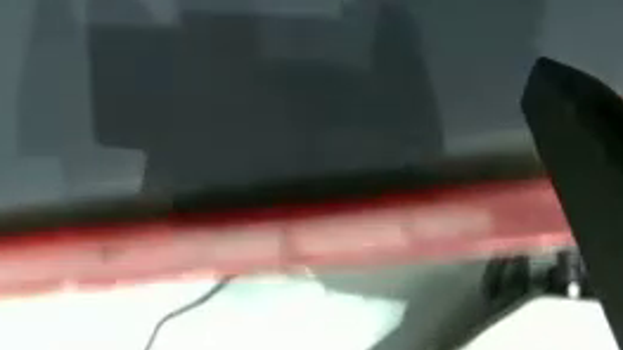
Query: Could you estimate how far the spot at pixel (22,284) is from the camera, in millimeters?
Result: About 200 millimeters from the camera.
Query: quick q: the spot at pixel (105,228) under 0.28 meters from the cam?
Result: yes
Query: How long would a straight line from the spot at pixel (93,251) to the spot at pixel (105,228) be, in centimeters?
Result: I get 0.7 centimeters.
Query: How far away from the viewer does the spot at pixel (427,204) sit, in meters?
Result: The spot at pixel (427,204) sits about 0.196 meters away.
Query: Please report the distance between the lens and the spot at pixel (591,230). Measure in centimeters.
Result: Around 11.9 centimeters.
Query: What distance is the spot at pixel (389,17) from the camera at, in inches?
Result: About 7.5 inches.
